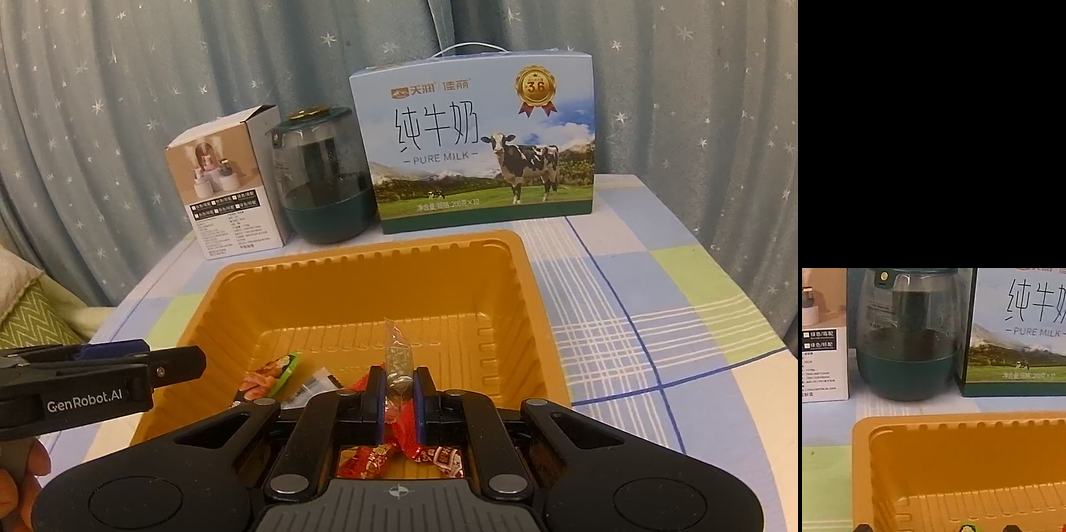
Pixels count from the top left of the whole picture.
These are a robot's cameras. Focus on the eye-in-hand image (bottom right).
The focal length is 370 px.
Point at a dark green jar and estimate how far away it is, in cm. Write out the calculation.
Position in the image: (907, 328)
Opposite edges: (857, 322), (954, 332)
Size in pixels = sqrt((954 - 857)^2 + (332 - 322)^2) = 98 px
Real size ≈ 10.9 cm
Distance from the camera = focal length * real size / size in pixels = 370 * 10.9 / 98 = 41.2 cm
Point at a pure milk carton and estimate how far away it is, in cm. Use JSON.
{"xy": [1058, 318], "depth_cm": 41.7}
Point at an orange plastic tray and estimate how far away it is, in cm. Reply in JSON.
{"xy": [999, 422], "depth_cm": 29.2}
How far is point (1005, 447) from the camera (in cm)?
30.3
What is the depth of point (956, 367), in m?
0.460
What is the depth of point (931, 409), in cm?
43.3
